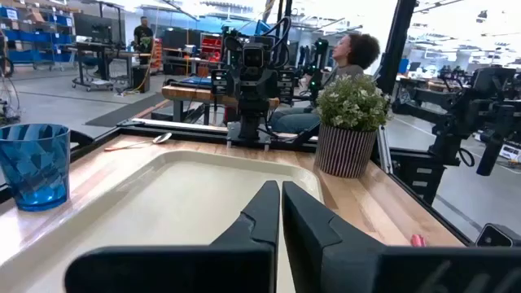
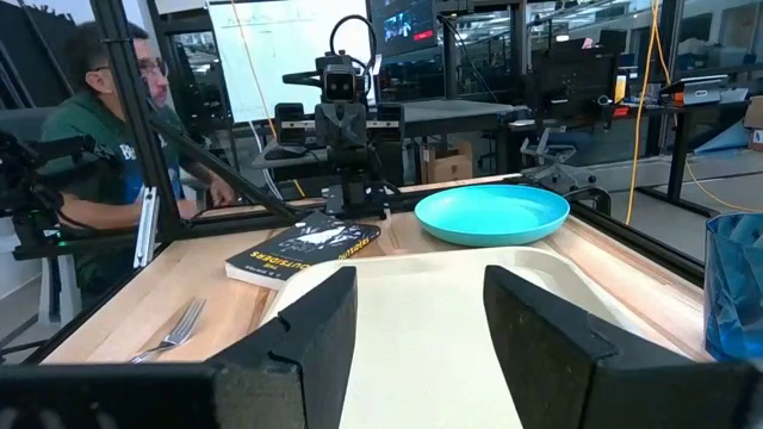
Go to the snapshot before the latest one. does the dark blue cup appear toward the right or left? left
